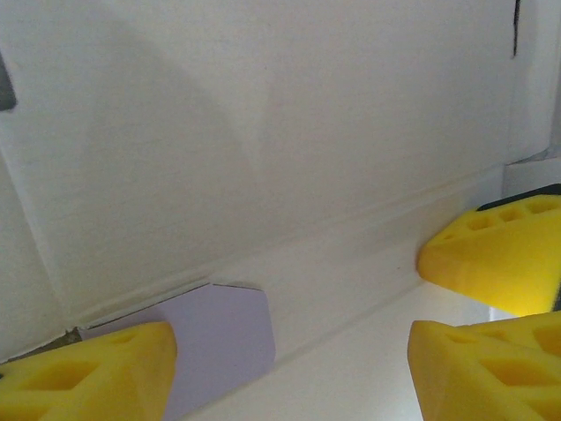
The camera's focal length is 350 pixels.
Question: What distance is there between the spot at pixel <365, 185> and the spot at pixel <547, 153>?
1: 15 cm
2: 27 cm
Answer: 1

Question: I need to know which is nearer the camera, the spot at pixel <177, 111> or the spot at pixel <530, 232>.
1: the spot at pixel <530, 232>
2: the spot at pixel <177, 111>
Answer: 2

Question: The spot at pixel <219, 349> — depth?
1: 11 cm
2: 15 cm
Answer: 1

Question: Check: the spot at pixel <365, 185> nearer than 30 cm to camera?
1: No
2: Yes
Answer: 2

Question: Does the spot at pixel <162, 168> appear deeper in the image than the spot at pixel <393, 163>?
1: Yes
2: No
Answer: 2

Question: Could you estimate how far the spot at pixel <547, 153> is from the camera?
1: 63 cm
2: 20 cm
3: 36 cm
Answer: 2

Question: If you stretched a string from the spot at pixel <530, 232> straight to the spot at pixel <162, 168>, how long would it be?
1: 27 cm
2: 14 cm
Answer: 2

